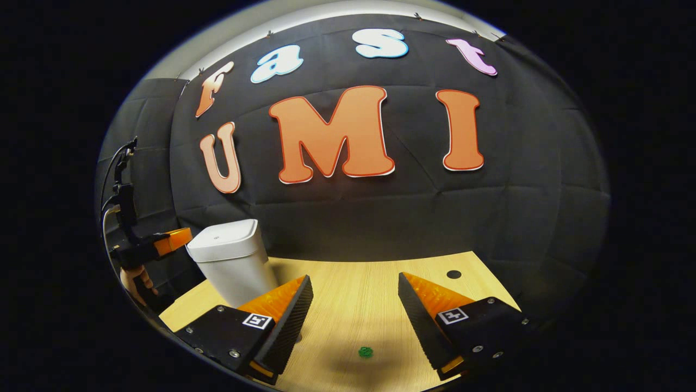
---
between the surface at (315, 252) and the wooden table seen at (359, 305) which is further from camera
surface at (315, 252)
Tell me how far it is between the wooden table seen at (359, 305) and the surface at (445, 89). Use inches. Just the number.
29.6
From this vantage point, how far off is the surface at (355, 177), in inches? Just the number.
19.5
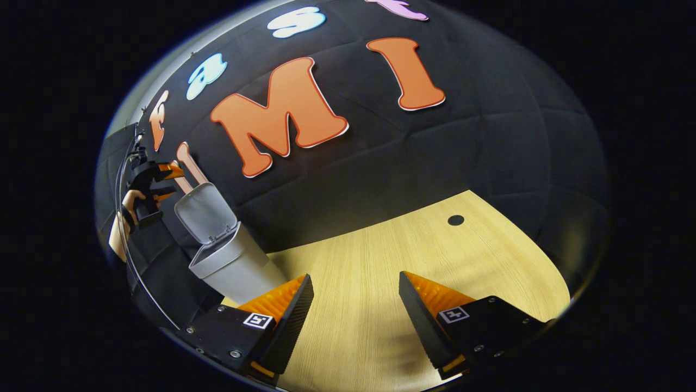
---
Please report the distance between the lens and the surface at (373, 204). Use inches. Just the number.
22.4
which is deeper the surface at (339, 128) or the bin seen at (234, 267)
surface at (339, 128)
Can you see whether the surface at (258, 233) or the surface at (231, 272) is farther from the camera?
surface at (258, 233)
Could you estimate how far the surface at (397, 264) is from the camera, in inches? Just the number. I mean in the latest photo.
16.8
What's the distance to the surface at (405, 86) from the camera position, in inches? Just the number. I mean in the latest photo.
13.8
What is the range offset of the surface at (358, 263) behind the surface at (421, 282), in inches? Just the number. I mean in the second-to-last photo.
19.1
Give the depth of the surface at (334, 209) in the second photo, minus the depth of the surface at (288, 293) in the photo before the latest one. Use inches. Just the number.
18.2
